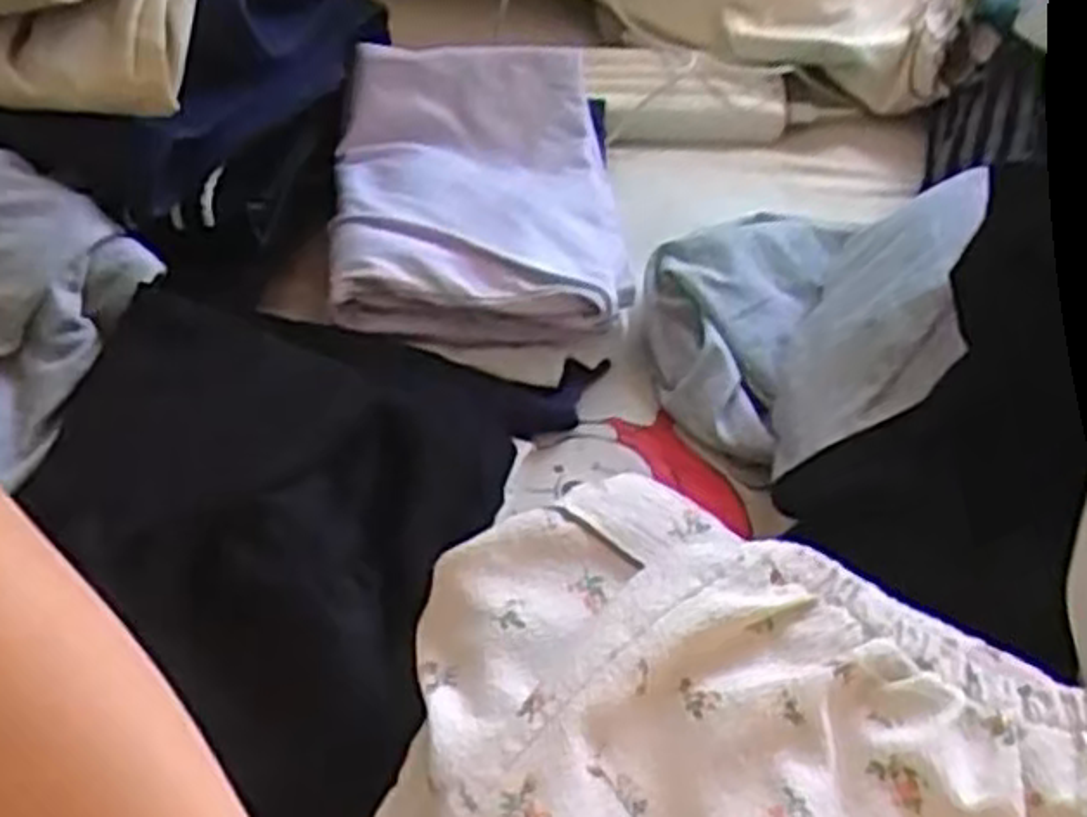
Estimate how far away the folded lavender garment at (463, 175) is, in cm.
60.2
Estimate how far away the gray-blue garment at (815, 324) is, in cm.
56.6
